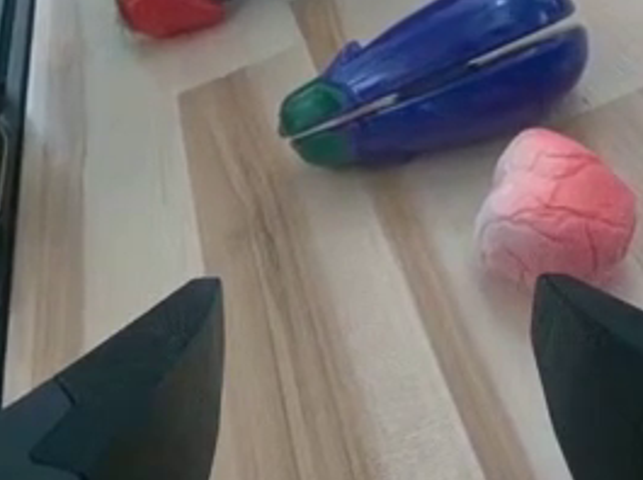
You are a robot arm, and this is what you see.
The real-world distance between the green cap at [311, 107] and the lumpy pink fruit at [554, 204] is approximately 7 centimeters.
The width of the lumpy pink fruit is 3 centimeters.
